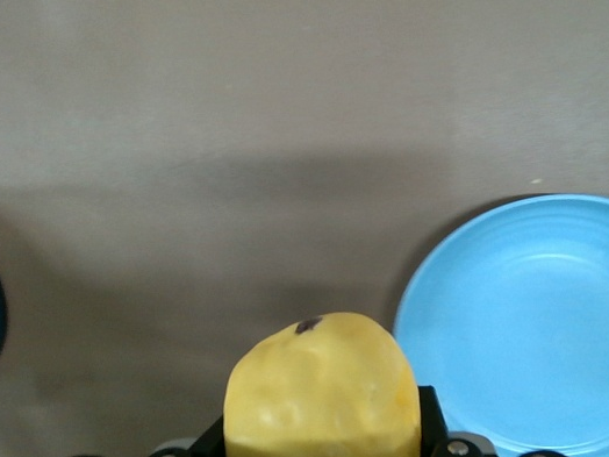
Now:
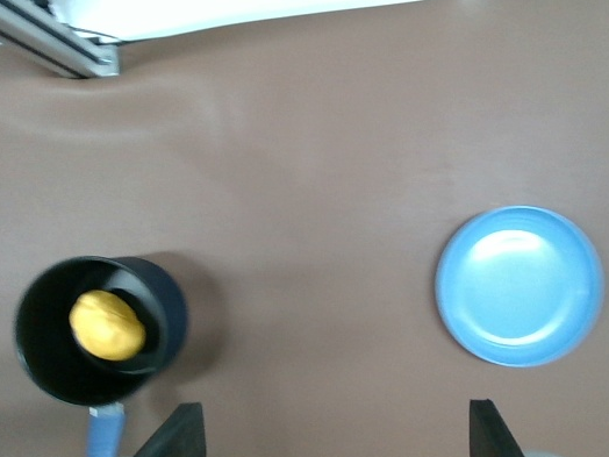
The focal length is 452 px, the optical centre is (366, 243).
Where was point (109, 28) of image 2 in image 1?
out of view
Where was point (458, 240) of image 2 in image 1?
[446, 248]
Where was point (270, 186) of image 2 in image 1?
[125, 108]
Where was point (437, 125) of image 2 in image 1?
[438, 1]
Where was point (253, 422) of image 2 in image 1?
out of view
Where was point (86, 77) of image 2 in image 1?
out of view
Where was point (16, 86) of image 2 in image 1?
out of view
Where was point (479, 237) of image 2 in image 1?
[492, 245]
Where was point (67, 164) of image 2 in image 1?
out of view
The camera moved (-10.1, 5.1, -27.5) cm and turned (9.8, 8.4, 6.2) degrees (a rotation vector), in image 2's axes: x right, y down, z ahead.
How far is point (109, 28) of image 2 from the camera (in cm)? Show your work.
In image 1: out of view, so can't triangulate
Depth ≈ 57.4 cm
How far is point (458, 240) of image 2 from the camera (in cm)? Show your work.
In image 1: (446, 248)
Lens distortion: small
Without the rotation = (446, 248) rotated by (-9.8, -8.4, -6.2) degrees = (384, 320)
Shift in y = 320 - 240 = 80 px
Pixels from centre = 320 - 243 = 77 px
Depth = (focal length · move down - pixels from centre · move ahead) / shift = (452 · 5.1 - 77 · (-27.5)) / 80 = (2305.2 - (-2117.5)) / 80 = 4422.7 / 80 = 55.3 cm
